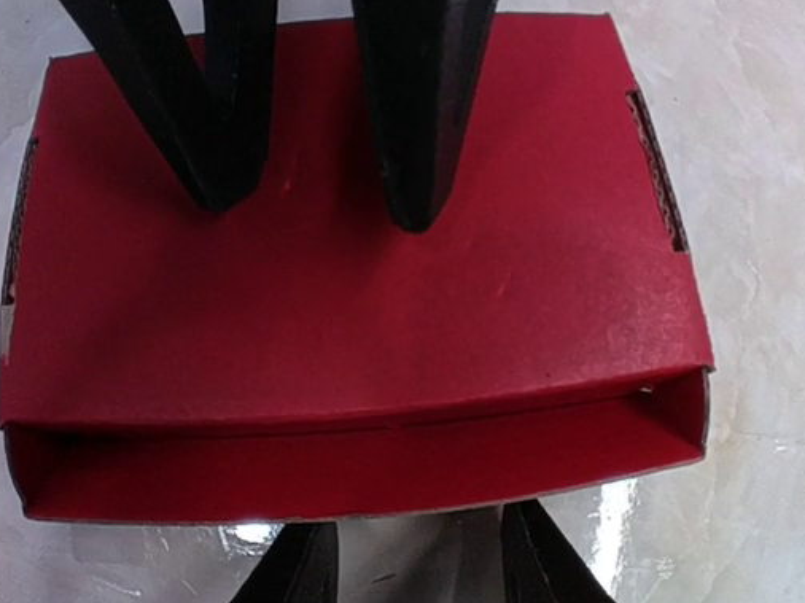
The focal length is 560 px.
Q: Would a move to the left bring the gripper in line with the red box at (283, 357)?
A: yes
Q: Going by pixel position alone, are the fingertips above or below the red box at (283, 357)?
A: below
